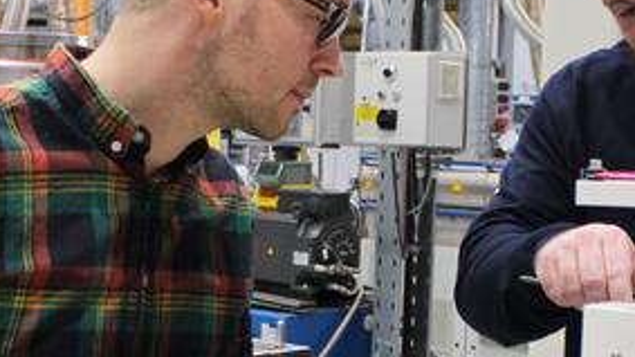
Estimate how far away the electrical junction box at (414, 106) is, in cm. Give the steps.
Endpoints: (351, 100), (465, 100)
Physical size: about 31.8 cm
Apparent size = 465 - 351 = 114 px
Focal length: about 1370 px
Distance = focal length * physical size / apparent size = 1370 * 31.8 / 114 = 382.2 cm
